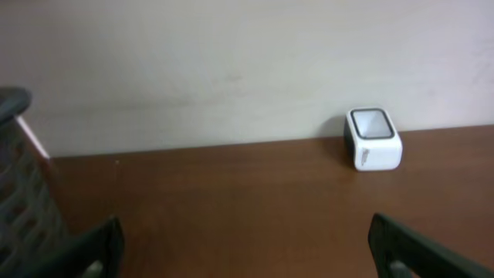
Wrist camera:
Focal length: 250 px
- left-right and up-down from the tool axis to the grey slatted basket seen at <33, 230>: Left: 22 cm / down: 12 cm.
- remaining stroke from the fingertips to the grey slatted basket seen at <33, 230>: 12 cm.
